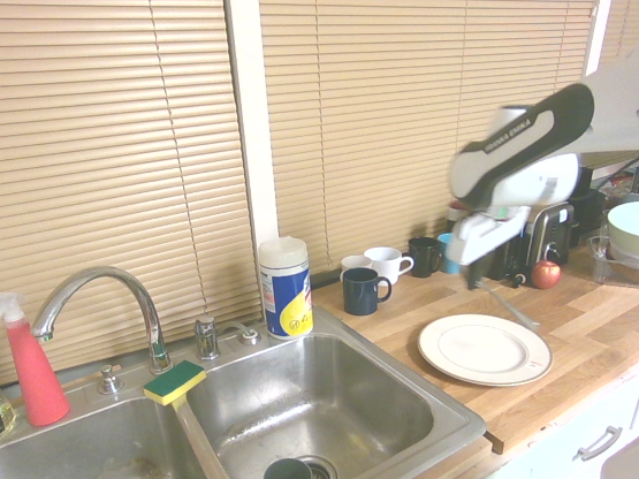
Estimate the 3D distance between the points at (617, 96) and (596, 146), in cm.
5.4
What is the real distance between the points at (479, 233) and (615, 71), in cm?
35.7
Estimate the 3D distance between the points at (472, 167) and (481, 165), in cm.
1.6
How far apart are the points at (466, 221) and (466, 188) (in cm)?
14.0
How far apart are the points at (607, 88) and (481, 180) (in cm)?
17.5
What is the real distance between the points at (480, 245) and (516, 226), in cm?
12.1
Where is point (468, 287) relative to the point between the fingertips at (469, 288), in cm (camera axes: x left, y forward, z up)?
0.6, -0.9, 0.3
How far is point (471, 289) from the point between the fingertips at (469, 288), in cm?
1.4
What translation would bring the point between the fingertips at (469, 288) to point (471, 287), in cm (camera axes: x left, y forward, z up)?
0.2, -1.7, 0.3
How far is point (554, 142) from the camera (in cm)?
49.1
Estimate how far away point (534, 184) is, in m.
0.625
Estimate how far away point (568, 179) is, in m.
0.628
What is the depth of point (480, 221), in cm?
76.1
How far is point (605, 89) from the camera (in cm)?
44.9
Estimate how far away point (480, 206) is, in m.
0.639
